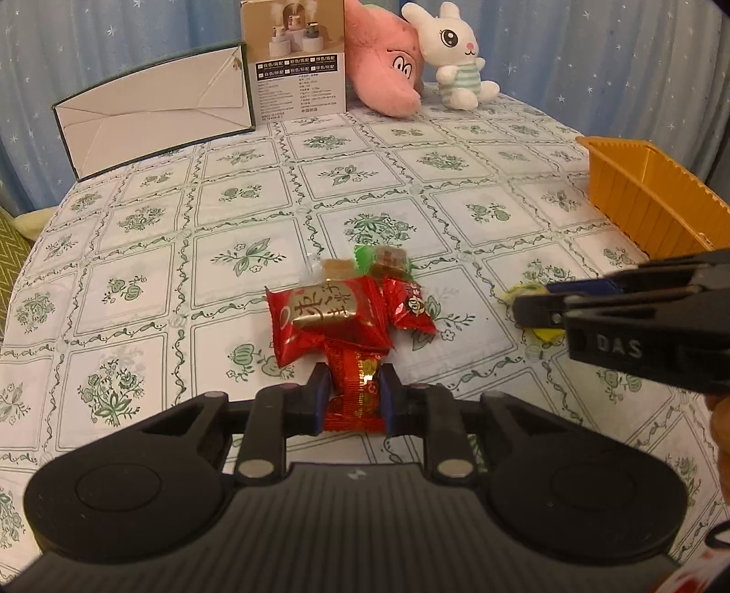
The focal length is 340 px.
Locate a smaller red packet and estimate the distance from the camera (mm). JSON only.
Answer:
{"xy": [408, 308], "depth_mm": 182}

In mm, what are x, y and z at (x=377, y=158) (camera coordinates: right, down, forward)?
(22, -133, 334)

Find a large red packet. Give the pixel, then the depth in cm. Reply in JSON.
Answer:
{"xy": [326, 314], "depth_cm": 16.7}

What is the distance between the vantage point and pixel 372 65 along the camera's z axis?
0.41 meters

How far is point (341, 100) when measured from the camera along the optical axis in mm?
436

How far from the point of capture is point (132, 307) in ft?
0.67

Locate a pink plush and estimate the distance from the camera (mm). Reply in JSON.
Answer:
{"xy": [383, 69], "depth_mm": 408}

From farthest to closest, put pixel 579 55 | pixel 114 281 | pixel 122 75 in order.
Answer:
pixel 579 55
pixel 122 75
pixel 114 281

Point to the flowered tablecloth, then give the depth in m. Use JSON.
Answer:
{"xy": [365, 182], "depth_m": 0.302}

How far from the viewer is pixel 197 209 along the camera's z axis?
10.92 inches

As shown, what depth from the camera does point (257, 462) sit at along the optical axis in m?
0.06

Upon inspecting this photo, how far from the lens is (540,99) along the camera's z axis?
0.71 meters

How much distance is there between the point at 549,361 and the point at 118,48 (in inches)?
37.20

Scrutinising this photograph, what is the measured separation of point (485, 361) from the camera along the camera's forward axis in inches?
7.10

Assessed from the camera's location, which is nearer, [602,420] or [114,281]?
[602,420]

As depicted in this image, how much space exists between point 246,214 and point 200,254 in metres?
0.06

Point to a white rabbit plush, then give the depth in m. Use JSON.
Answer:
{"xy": [456, 59], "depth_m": 0.409}

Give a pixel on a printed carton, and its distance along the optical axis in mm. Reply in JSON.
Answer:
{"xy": [294, 59], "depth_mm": 374}

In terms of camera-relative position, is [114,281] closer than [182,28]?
Yes

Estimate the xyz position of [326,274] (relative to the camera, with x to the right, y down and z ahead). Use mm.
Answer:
(-18, -8, 211)

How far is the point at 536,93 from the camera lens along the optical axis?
702 mm

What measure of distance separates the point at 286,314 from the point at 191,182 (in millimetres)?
234

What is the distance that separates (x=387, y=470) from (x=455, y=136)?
0.41m
